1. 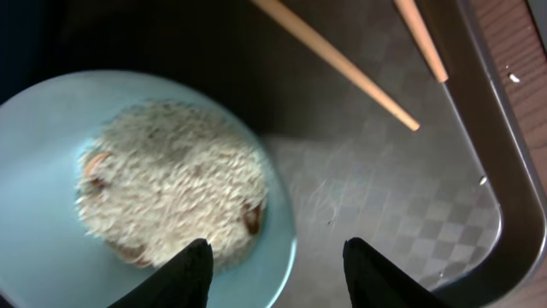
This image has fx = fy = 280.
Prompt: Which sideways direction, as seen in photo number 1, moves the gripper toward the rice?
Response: left

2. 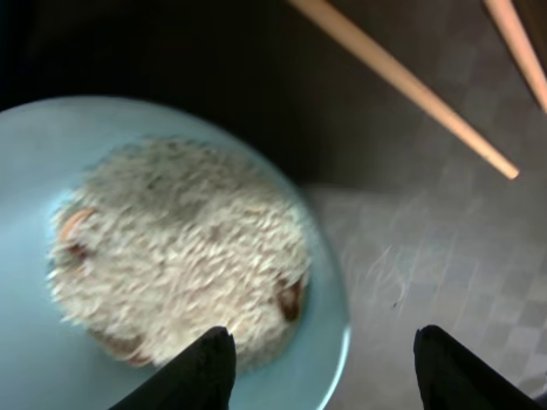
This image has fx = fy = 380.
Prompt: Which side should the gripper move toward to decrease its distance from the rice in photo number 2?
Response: left

